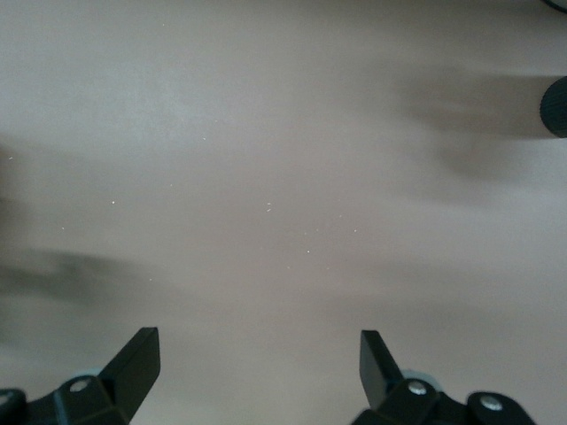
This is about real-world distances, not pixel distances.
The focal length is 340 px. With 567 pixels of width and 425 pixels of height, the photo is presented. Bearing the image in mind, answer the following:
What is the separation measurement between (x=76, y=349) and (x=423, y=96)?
0.745 metres

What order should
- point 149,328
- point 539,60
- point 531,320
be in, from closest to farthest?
1. point 149,328
2. point 539,60
3. point 531,320

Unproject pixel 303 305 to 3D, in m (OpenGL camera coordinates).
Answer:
(0.031, -0.159, -0.593)

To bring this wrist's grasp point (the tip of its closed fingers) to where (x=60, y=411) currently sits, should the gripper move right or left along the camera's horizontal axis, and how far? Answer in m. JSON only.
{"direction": "left", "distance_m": 0.053}

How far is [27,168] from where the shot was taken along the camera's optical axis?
58.1cm

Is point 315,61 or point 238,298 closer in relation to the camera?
point 315,61

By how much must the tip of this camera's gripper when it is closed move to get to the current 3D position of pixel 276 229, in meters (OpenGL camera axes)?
(-0.004, 0.033, -0.415)

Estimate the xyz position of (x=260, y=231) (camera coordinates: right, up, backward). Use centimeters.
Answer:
(-4.3, -3.0, -58.0)

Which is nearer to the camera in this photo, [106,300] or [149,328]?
[149,328]

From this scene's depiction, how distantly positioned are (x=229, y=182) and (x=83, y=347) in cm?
40.5

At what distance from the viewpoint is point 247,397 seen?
2.027 feet

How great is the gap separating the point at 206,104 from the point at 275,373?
0.480 metres

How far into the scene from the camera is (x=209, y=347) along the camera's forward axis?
0.609 m

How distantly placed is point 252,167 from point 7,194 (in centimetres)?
42.9

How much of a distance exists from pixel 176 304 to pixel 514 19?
0.717 metres

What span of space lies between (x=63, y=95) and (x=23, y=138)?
0.338 ft

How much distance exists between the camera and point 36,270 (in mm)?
603

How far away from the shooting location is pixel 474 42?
532 millimetres

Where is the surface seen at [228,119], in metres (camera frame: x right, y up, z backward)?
(-0.094, 0.154, -0.560)

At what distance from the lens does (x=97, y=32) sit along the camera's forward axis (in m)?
0.550

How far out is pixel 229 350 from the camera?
0.608m

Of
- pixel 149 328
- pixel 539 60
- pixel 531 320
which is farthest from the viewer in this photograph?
pixel 531 320

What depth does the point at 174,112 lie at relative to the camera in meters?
0.561

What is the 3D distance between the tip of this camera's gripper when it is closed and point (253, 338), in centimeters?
47.0

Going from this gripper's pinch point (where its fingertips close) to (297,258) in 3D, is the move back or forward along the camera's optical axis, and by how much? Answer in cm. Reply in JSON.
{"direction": "forward", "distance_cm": 41.9}

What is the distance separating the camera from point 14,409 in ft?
0.326
